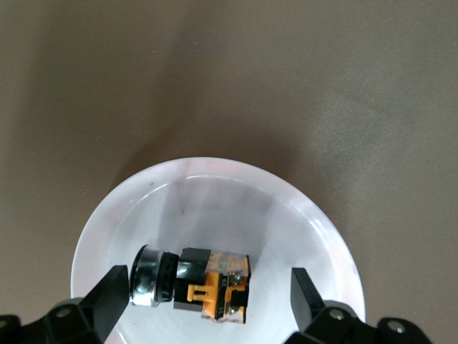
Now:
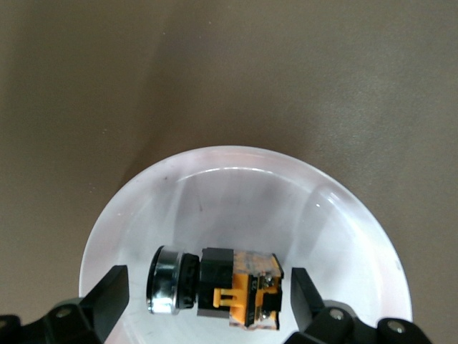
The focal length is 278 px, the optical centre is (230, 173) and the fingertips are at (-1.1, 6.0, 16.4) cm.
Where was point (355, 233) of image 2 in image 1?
[320, 240]
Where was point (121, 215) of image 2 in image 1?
[110, 216]
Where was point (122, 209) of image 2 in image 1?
[111, 211]
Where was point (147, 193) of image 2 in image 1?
[134, 196]
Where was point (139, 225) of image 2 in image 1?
[126, 226]
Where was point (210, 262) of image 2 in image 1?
[186, 261]
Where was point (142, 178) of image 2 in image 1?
[129, 183]
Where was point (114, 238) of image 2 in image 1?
[103, 237]
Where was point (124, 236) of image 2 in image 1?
[112, 236]
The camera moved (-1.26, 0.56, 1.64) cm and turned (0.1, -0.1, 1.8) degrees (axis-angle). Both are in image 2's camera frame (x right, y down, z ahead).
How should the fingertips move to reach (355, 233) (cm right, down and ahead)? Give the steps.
In image 1: (320, 240)
Lens distortion: small
Without the rotation = (320, 240) rotated by (-0.1, 0.1, -1.8) degrees = (323, 238)
Disparity in x = 323 - 355 = -32 px
Pixels from centre = 323 - 230 = 93 px
Depth = (focal length × move right - pixels from centre × move ahead) / disparity = (278 × (-1.26) - 93 × 1.64) / (-32) = (-350.28 - 152.52) / (-32) = -502.8 / (-32) = 15.7 cm
Right of the camera = (x - centre x) × depth / focal length = (355 - 230) × 15.7 / 278 = 7.1 cm
Down from the camera = (y - centre y) × depth / focal length = (233 - 173) × 15.7 / 278 = 3.4 cm
Offset = (right, down, depth) - fingertips = (7.1, 3.4, 15.7) - (-1.1, 6.0, 16.4) = (8.2, -2.6, -0.7) cm
Would closing now pinch that exact spot? no
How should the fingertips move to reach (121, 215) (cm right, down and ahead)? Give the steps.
In image 1: (110, 216)
Lens distortion: small
Without the rotation = (110, 216) rotated by (-0.1, 0.1, -1.8) degrees = (112, 220)
Disparity in x = 112 - 121 = -9 px, too small to triangulate
Depth by eye ≈ 16.6 cm
Right of the camera = (x - centre x) × depth / focal length = (121 - 230) × 16.6 / 278 = -6.5 cm
Down from the camera = (y - centre y) × depth / focal length = (215 - 173) × 16.6 / 278 = 2.5 cm
Offset = (right, down, depth) - fingertips = (-6.5, 2.5, 16.6) - (-1.1, 6.0, 16.4) = (-5.4, -3.5, 0.2) cm
Would closing now pinch that exact spot? no
